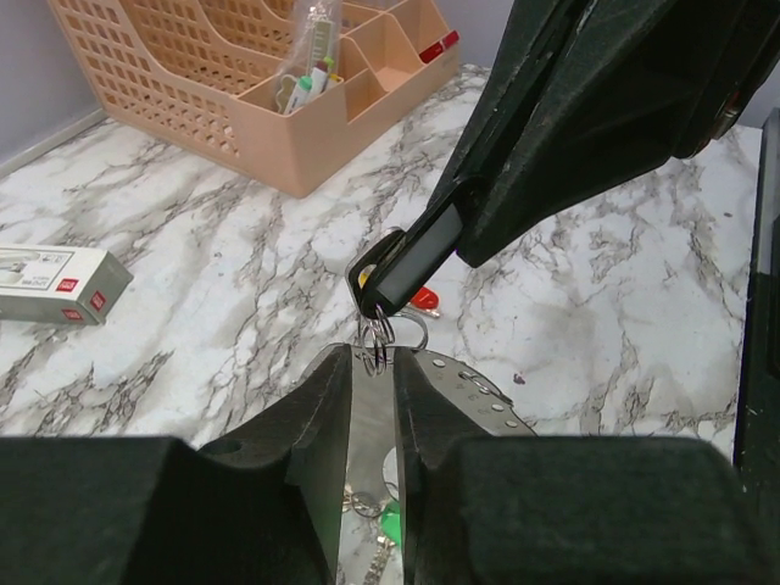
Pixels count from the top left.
Prompt: If the photo were flipped horizontally, which side would the white rectangular cardboard box seen at (50, 283) be on, left or right?
Response: Right

Prompt: To drag the white rectangular cardboard box seen at (50, 283) toward the middle of the image, which side of it do you hold, left or right?
Response: Right

